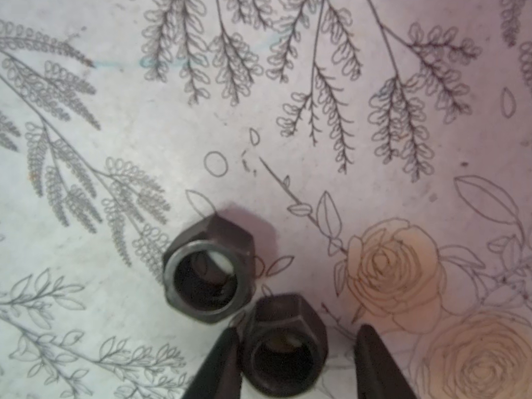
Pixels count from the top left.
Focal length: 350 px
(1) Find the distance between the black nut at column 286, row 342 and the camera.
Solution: 3.7 in
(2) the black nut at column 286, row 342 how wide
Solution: 0.8 in
